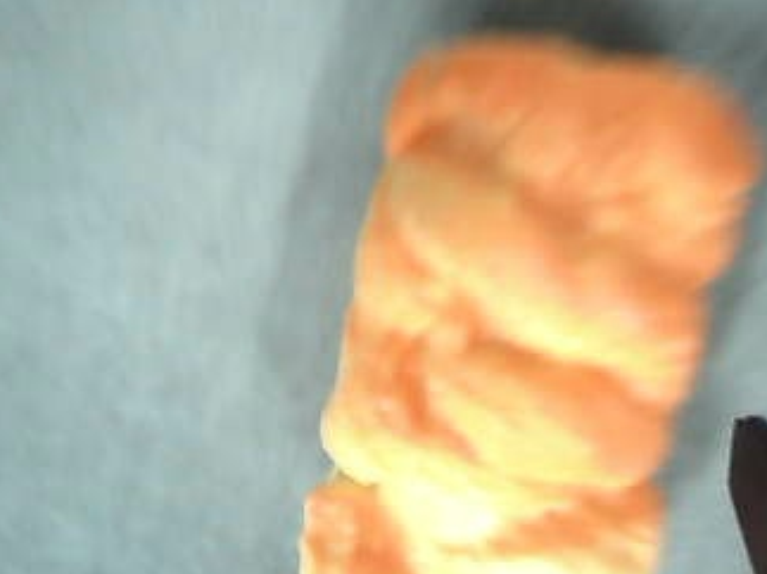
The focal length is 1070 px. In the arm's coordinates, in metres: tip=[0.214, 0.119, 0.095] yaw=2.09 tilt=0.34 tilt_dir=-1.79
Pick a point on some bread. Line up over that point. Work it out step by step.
Bread: at (530, 356)
Spot straight below the gripper: (407, 358)
Gap right in the image ≈ 0.019 m
Gap up in the image ≈ 0.003 m
Image right, in the arm's axes = (cos(yaw), sin(yaw)) = (cos(2.09), sin(2.09)) = (-0.496, 0.868)
Image up, in the arm's axes = (-sin(yaw), cos(yaw)) = (-0.868, -0.496)
Move = gap right · image right + gap up · image up = 0.019 · (-0.496, 0.868) + 0.003 · (-0.868, -0.496) = (-0.012, 0.015) m
New position = tip + move = (0.214, 0.119) + (-0.012, 0.015) = (0.202, 0.134) m
Distance to move = √((-0.012)² + 0.015²) = 0.019 m
Already lined up (within 0.02 m)? 0.019 < 0.02, so yes
